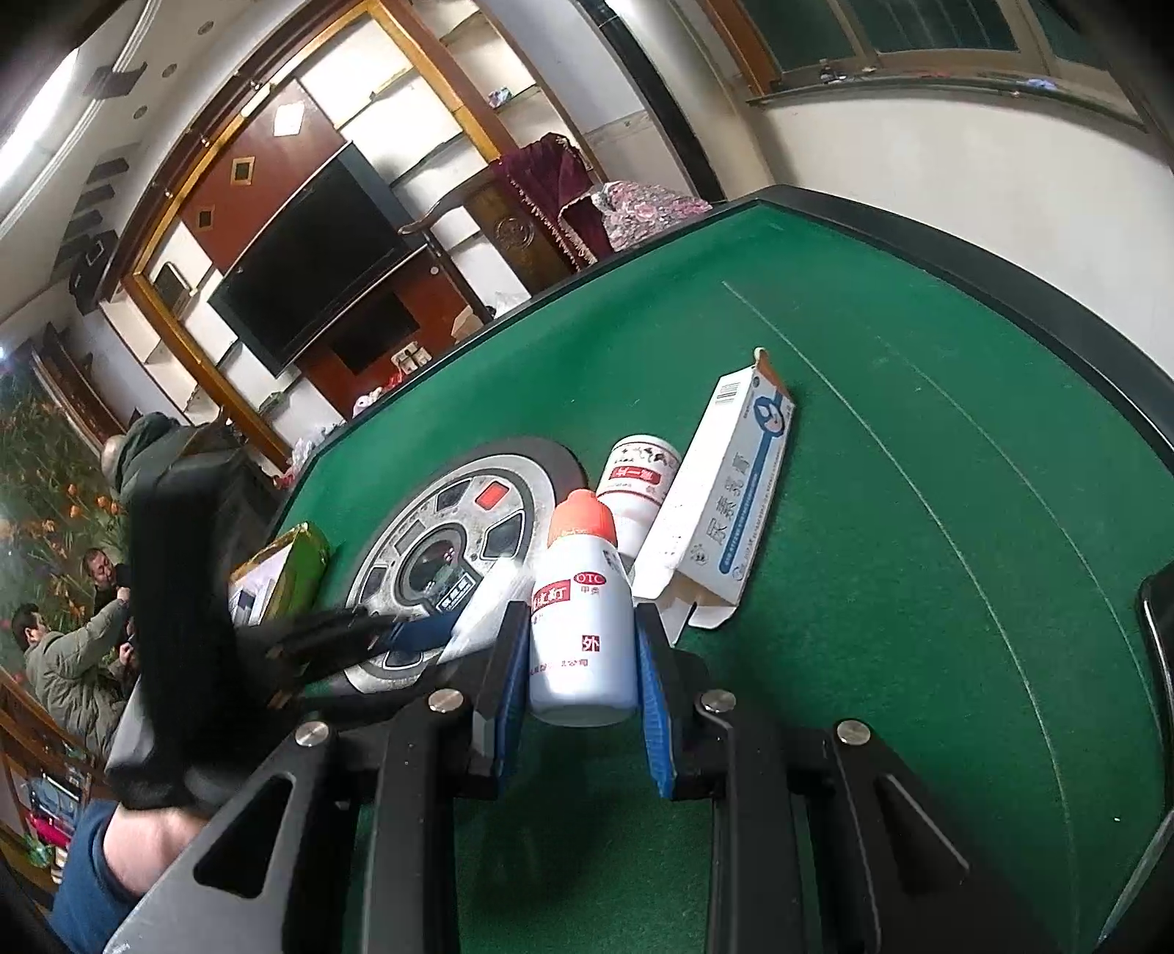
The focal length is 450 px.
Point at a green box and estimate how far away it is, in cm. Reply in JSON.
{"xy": [293, 564], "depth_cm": 33.8}
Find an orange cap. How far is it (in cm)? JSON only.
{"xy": [582, 519], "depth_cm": 13.3}
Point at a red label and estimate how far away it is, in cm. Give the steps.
Position in the image: (638, 475)
Endpoints: (612, 470), (660, 478)
Apparent span = √((660 − 612)² + (478 − 470)²) = 49 px
Real span ≈ 2.1 cm
Distance from the camera = focal length × real span / apparent span = 450 × 2.1 / 49 = 19.3 cm
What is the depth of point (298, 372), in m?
2.224
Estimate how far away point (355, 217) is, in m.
1.612
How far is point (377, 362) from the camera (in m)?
2.244
